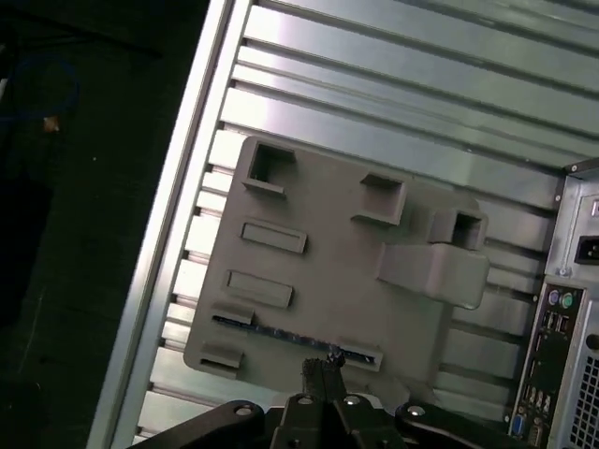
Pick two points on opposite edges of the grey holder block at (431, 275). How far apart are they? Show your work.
True size ~ 2.8 cm
Opposite edges: (426, 295), (440, 243)
Size in the image = sqrt((440 - 426)**2 + (295 - 243)**2) = 54 px
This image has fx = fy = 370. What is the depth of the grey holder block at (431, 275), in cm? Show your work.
Depth = focal length * true size / size in the image = 370 * 2.8 / 54 = 19.2 cm
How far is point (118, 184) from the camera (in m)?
1.134
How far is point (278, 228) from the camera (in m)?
0.310
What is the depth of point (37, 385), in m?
1.109
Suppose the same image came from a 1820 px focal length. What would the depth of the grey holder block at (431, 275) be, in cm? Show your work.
Depth = focal length * true size / size in the image = 1820 * 2.8 / 54 = 94.4 cm
